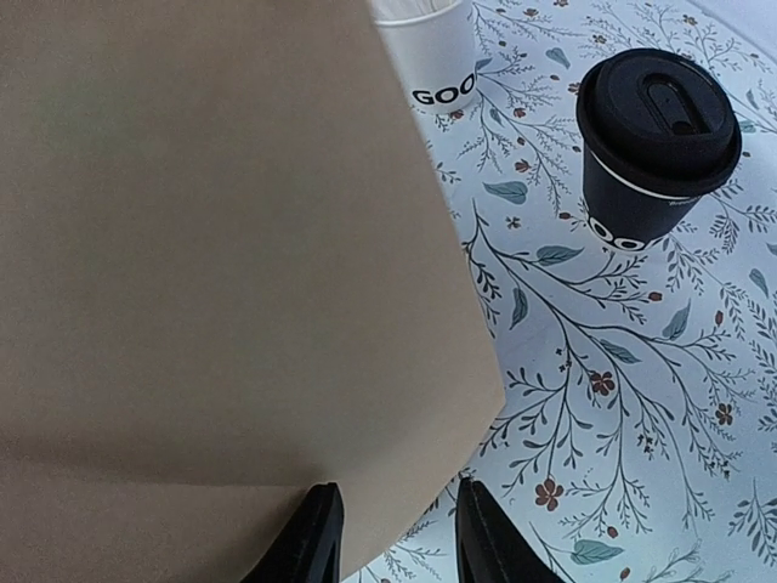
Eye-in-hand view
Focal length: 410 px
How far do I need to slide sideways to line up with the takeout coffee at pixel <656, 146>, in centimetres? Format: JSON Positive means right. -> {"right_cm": 11.2}
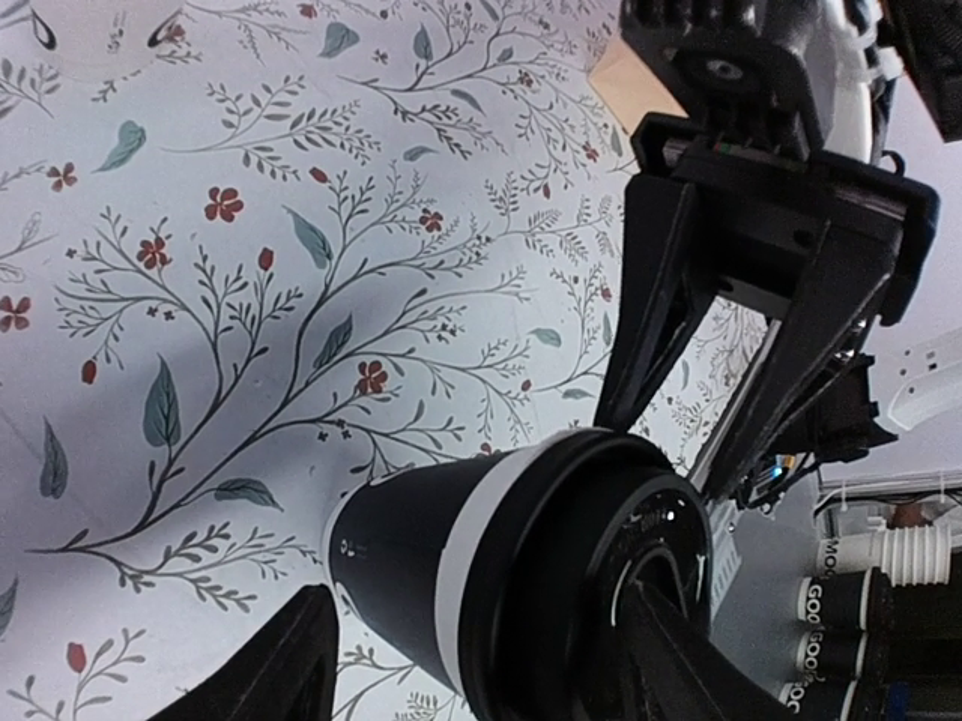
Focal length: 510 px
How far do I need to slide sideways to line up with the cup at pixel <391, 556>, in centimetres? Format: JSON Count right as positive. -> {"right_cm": -2.4}
